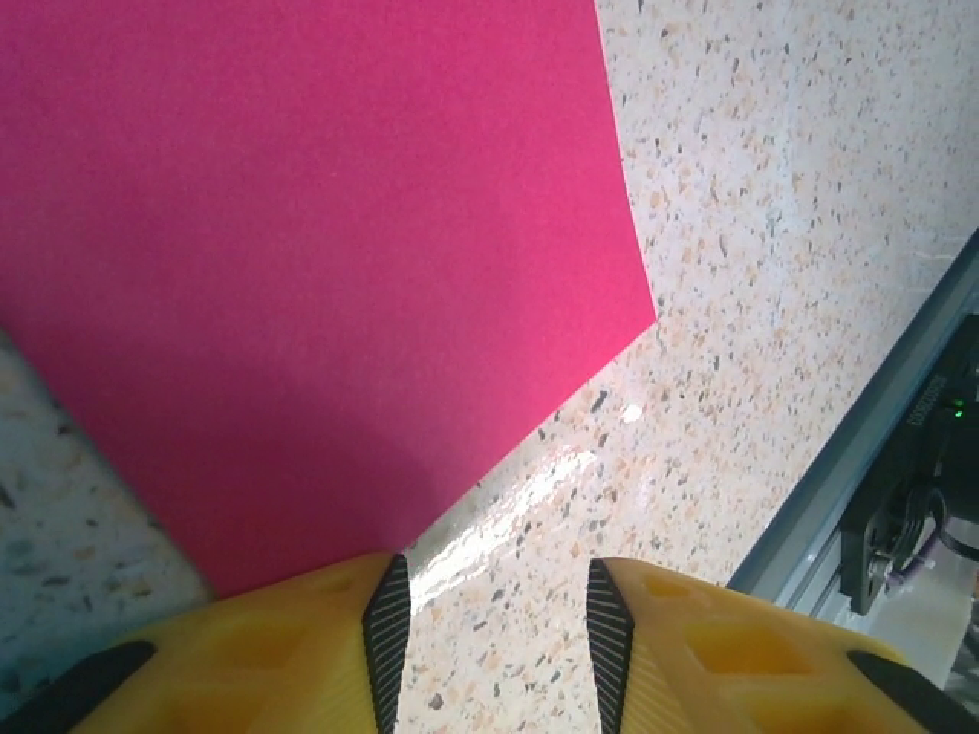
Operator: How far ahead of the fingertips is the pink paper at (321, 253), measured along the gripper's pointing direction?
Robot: Looks like 0.7cm.
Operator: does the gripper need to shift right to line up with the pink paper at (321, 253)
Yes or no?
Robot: No.
